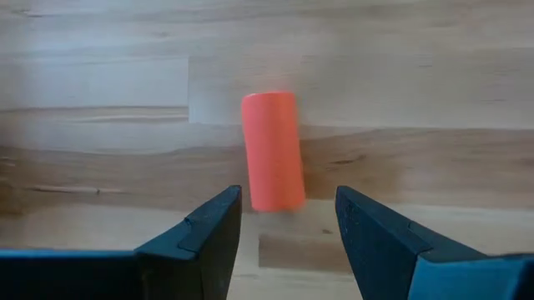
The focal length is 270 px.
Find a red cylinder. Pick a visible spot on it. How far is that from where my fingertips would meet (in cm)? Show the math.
Where the fingertips would meet: at (294, 199), depth: about 11.0 cm
Red cylinder: at (268, 107), depth: about 13.9 cm
Ahead = object depth - fingertip depth = 13.9 - 11.0 = 2.9 cm
Right of the fingertips: about -1.1 cm
Down from the fingertips: about -4.2 cm
Distance = sqrt(ahead^2 + right^2 + down^2) = sqrt(2.9^2 + (-1.1)^2 + (-4.2)^2) = 5.2 cm
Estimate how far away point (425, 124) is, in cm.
15.4
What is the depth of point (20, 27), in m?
0.189
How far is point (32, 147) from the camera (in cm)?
19.0
